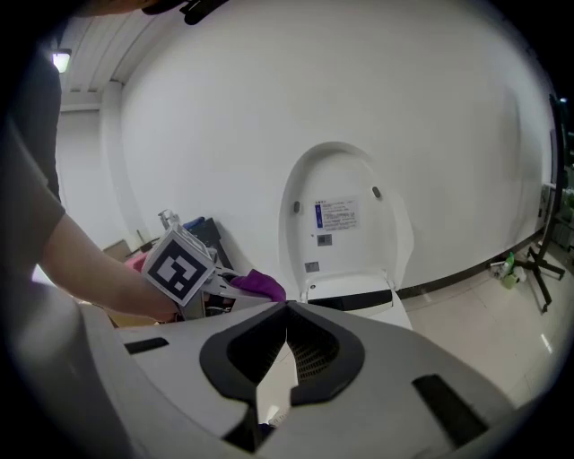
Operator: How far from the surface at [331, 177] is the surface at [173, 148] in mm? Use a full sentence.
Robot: The vector from the surface at [173, 148] to the surface at [331, 177] has a length of 1008 mm.
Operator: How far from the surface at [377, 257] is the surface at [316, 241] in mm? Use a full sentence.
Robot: The vector from the surface at [316, 241] to the surface at [377, 257] has a length of 229 mm.
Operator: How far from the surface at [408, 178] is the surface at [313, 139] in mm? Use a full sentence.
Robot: The vector from the surface at [313, 139] to the surface at [408, 178] has a length of 456 mm.
